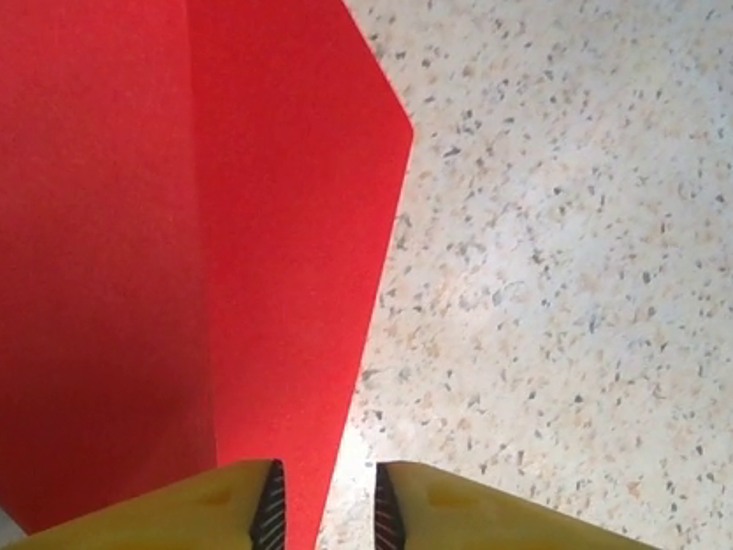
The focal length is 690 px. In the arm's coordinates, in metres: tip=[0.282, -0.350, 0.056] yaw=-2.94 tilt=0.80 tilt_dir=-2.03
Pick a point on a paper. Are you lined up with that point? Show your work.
Paper: at (21, 174)
Where the gripper would land if it went straight down: (208, 448)
Offset right in the image ≈ -0.036 m
Offset up in the image ≈ 0.048 m
Image right, in the arm's axes = (cos(yaw), sin(yaw)) = (cos(-2.94), sin(-2.94)) = (-0.980, -0.200)
Image up, in the arm's axes = (-sin(yaw), cos(yaw)) = (0.200, -0.980)
Move = offset right × image right + offset up × image up = -0.036 × (-0.980, -0.200) + 0.048 × (0.200, -0.980) = (0.045, -0.040) m
Target = tip + move = (0.282, -0.350) + (0.045, -0.040) = (0.327, -0.390) m
Length of the move = √(0.045² + (-0.040)²) = 0.060 m
Lined up (within 0.02 m)? 0.060 ≥ 0.02, so no
